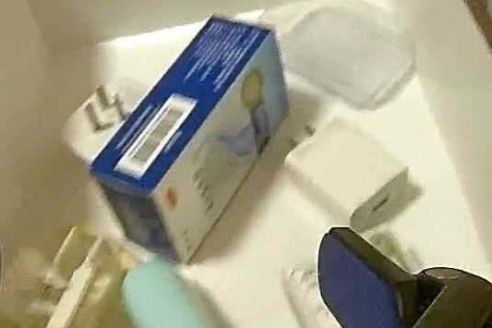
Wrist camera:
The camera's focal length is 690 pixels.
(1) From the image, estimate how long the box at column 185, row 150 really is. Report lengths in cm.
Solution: 12.9
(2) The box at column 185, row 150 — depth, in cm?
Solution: 32.3
